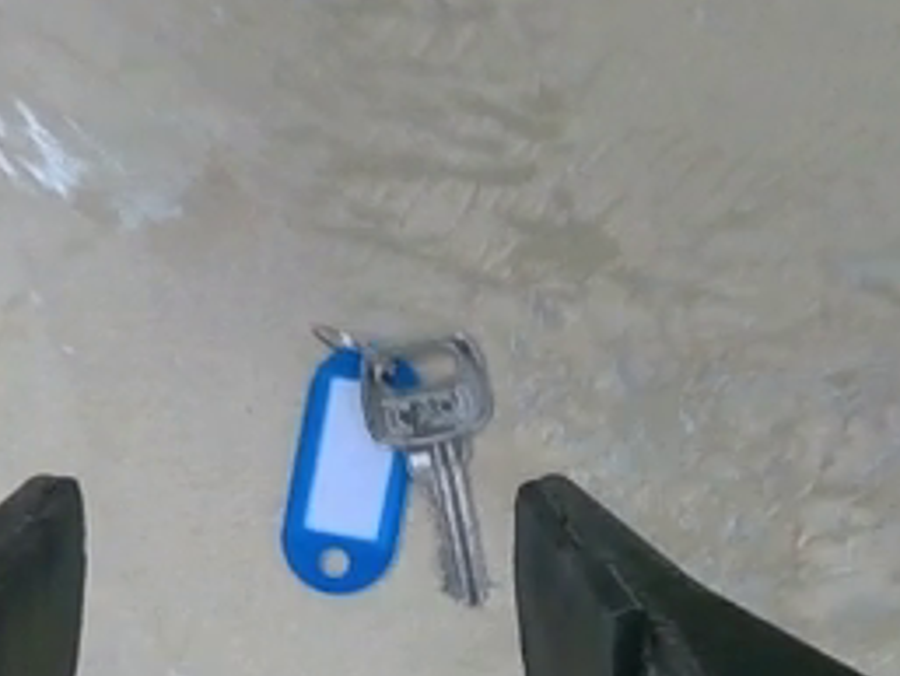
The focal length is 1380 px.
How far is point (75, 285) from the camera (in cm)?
27.3
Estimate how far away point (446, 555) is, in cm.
26.9
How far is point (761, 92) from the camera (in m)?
0.26
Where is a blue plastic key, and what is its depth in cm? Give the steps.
Location: (344, 495)
Endpoints: (297, 464), (407, 484)
Size in pixels = √((407 − 297)² + (484 − 464)²) = 112 px
Physical size ≈ 2.2 cm
Depth = focal length × physical size / size in pixels = 1380 × 2.2 / 112 = 27.1 cm
